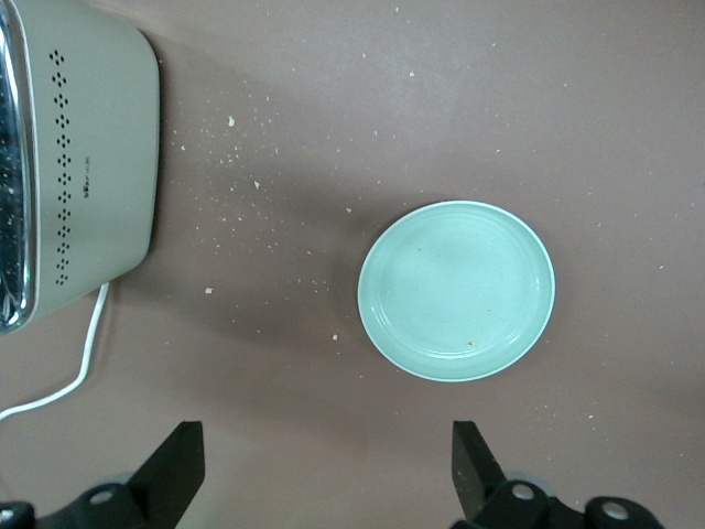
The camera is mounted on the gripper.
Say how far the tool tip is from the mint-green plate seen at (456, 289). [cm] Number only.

31.8

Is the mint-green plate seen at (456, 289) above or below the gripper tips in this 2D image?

above

